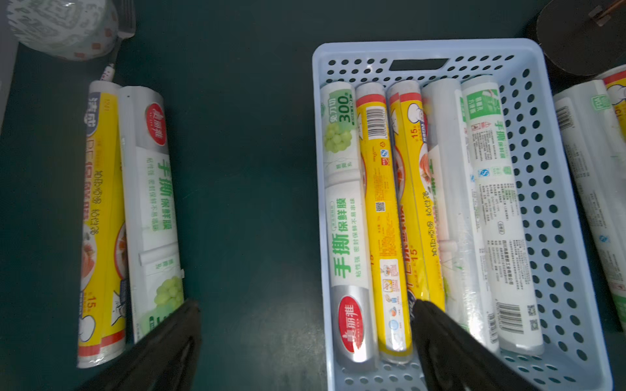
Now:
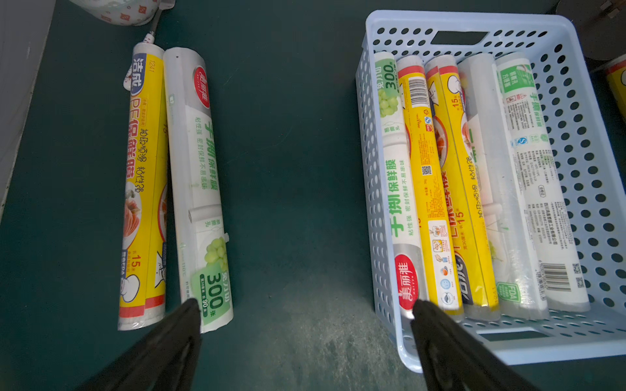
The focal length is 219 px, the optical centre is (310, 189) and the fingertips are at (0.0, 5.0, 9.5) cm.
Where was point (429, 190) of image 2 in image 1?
[381, 228]
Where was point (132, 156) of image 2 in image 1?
[87, 199]
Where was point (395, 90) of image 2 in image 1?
[349, 123]
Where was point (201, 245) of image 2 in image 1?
[151, 288]
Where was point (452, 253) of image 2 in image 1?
[402, 292]
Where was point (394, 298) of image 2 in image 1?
[330, 345]
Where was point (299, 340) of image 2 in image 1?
[254, 372]
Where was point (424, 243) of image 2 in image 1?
[374, 282]
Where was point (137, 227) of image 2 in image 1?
[92, 269]
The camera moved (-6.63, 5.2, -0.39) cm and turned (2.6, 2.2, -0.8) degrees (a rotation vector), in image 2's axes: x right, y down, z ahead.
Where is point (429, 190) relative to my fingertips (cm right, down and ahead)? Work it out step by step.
In image 1: (381, 228)
Lens distortion: small
Without the rotation = (381, 228) rotated by (-2.6, -2.2, 0.8) degrees = (372, 239)
Disparity in x = 372 - 429 = -57 px
Pixels from centre = 372 - 310 = 62 px
Depth = (focal length * move right - pixels from centre * move ahead) / disparity = (219 * (-6.63) - 62 * (-0.39)) / (-57) = (-1451.97 - (-24.18)) / (-57) = -1427.79 / (-57) = 25.0 cm
Right of the camera = (x - centre x) * depth / focal length = (429 - 310) * 25.0 / 219 = 13.6 cm
Down from the camera = (y - centre y) * depth / focal length = (190 - 189) * 25.0 / 219 = 0.1 cm
From the fingertips = (right, down, depth) - fingertips = (13.6, 0.1, 25.0) - (0.0, 5.0, 9.5) = (13.6, -4.9, 15.5) cm
Between the fingers? no
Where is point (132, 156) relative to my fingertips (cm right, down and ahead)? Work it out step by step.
In image 1: (87, 199)
Lens distortion: small
Without the rotation = (87, 199) rotated by (-2.6, -2.2, 0.8) degrees = (68, 206)
Disparity in x = 68 - 132 = -64 px
Pixels from centre = 68 - 310 = -242 px
Depth = (focal length * move right - pixels from centre * move ahead) / disparity = (219 * (-6.63) - (-242) * (-0.39)) / (-64) = (-1451.97 - 94.38) / (-64) = -1546.35 / (-64) = 24.2 cm
Right of the camera ~ -19.6 cm
Down from the camera ~ -3.3 cm
From the fingertips = (right, down, depth) - fingertips = (-19.6, -3.3, 24.2) - (0.0, 5.0, 9.5) = (-19.6, -8.3, 14.7) cm
Between the fingers? no
